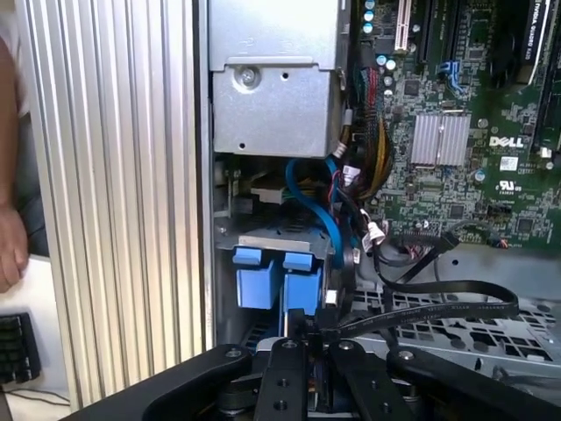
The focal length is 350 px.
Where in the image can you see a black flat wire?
(438, 307)

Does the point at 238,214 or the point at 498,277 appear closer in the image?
the point at 238,214

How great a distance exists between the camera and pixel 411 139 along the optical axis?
30.4 centimetres

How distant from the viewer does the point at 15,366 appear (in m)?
0.608

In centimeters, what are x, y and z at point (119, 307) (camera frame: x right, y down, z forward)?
(-20.6, 11.9, 44.0)

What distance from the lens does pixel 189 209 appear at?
393 mm

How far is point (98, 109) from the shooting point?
38.2cm

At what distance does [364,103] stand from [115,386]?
48.6cm

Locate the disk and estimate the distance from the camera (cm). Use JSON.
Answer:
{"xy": [267, 282], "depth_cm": 21.6}

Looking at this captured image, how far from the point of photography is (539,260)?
1.047ft

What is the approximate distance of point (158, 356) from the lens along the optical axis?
0.444 m

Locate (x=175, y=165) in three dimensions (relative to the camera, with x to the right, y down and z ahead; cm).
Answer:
(-11.6, -5.4, 38.0)

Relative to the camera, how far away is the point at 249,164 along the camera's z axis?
0.234 m

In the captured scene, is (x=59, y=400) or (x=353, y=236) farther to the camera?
(x=59, y=400)

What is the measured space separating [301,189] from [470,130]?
0.156m

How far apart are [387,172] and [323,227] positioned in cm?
6.2

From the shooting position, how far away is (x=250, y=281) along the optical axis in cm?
21.8

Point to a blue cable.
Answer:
(314, 206)

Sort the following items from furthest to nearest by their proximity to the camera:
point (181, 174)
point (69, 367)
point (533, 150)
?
point (69, 367), point (181, 174), point (533, 150)
